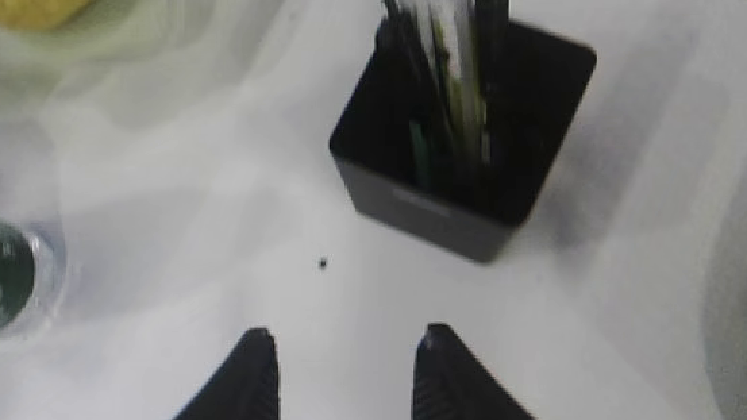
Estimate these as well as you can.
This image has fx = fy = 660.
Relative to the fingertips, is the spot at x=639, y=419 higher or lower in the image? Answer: lower
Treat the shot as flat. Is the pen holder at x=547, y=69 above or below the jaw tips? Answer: above
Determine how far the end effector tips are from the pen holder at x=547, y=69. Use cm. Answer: 15.9cm
